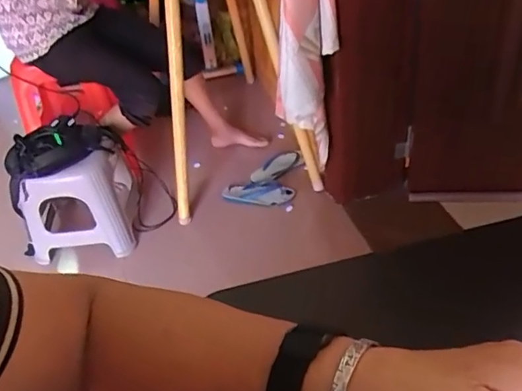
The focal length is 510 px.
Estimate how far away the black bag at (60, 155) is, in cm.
147.3
